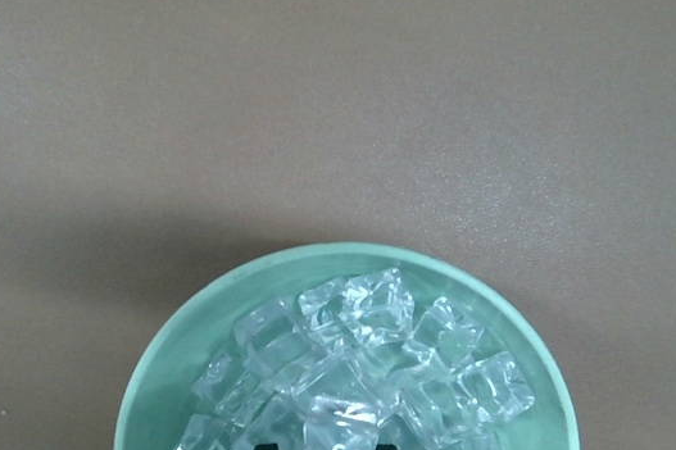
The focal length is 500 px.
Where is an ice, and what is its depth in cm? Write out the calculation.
Pixel: (494, 380)
Endpoints: (480, 360), (511, 418)
Span in pixels = sqrt((511 - 480)**2 + (418 - 360)**2) = 66 px
Physical span ~ 2.1 cm
Distance from the camera = focal length * physical span / span in pixels = 500 * 2.1 / 66 = 15.9 cm
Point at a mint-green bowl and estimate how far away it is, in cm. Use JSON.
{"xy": [539, 442], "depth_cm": 15.2}
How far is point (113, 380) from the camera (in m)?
0.191
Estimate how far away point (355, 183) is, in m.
0.182
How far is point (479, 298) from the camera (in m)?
0.139
